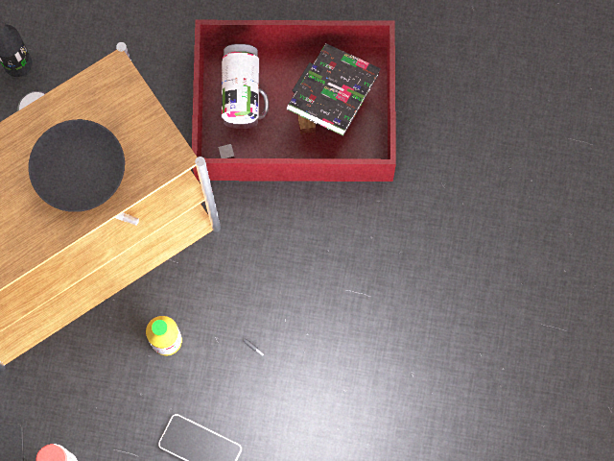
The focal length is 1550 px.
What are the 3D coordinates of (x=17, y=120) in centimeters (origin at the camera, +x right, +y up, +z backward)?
(-50.5, 19.2, -270.0)

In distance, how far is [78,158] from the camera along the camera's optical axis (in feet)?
8.786

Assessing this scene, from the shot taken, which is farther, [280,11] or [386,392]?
[280,11]

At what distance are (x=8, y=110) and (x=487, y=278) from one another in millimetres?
1037

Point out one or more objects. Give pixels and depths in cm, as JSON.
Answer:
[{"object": "bottle", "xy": [163, 335], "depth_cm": 293.9}, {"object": "block", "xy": [306, 125], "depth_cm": 313.6}]

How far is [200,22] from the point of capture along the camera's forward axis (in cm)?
310.1

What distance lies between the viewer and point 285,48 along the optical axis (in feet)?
10.535

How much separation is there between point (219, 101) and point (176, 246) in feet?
1.046

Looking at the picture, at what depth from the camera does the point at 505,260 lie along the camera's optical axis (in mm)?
3098

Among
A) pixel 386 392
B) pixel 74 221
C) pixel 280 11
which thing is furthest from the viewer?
pixel 280 11

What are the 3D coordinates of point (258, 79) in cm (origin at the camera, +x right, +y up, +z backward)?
(-9.6, 29.9, -306.6)

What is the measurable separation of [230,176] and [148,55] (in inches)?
12.80

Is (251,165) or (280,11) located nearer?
(251,165)

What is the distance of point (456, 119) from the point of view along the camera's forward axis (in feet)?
10.412

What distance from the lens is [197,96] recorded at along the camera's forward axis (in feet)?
10.046

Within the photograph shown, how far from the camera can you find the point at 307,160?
9.933ft

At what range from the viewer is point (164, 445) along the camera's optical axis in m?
3.001

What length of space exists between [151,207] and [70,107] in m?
0.281
